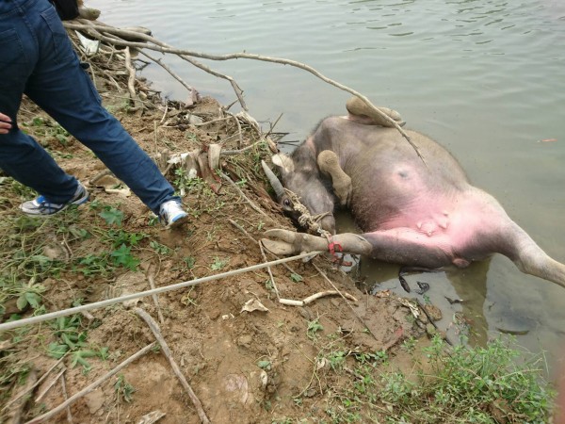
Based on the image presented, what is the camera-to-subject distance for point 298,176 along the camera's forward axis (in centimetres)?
388

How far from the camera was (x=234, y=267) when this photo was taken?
260cm

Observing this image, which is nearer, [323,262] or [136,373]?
[136,373]

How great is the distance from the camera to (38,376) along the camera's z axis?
1.78m

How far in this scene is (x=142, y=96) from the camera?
4875mm

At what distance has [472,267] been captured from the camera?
123 inches

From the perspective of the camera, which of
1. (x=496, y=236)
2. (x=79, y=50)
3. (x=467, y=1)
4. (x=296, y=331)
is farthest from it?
(x=467, y=1)

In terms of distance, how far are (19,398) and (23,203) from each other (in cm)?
145

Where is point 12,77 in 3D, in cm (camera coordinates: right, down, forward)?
(-126, -62, 191)

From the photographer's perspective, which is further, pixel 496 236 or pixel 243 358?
pixel 496 236

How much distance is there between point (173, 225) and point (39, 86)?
1.04 m

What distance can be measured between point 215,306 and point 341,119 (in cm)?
247

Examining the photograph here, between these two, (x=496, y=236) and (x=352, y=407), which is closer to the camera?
(x=352, y=407)

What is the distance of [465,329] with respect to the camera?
2641 millimetres

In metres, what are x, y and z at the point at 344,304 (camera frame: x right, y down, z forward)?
(0.40, 0.60, 2.68)

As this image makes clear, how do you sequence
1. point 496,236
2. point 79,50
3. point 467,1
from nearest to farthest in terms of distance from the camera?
point 496,236 → point 79,50 → point 467,1

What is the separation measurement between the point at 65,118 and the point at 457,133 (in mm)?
3689

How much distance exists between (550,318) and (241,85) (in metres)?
4.41

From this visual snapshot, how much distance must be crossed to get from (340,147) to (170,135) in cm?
164

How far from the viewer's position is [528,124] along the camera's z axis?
4.29 m

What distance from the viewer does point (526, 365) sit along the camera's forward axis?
2092mm

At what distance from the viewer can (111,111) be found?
4348 millimetres

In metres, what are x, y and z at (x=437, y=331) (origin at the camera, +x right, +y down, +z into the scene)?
(0.99, 0.76, 2.62)
